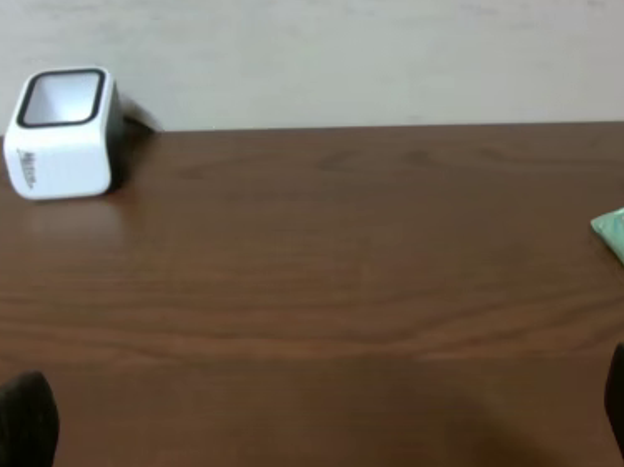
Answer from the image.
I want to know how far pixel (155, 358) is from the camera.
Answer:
about 0.328 m
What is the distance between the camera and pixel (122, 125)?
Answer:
about 0.567 m
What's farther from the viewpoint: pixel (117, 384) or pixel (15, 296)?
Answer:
pixel (15, 296)
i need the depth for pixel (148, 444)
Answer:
about 0.279 m
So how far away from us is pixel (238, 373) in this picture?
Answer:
about 0.316 m
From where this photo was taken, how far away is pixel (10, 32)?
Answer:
about 0.562 m
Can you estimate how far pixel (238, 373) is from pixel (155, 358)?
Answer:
about 0.053 m
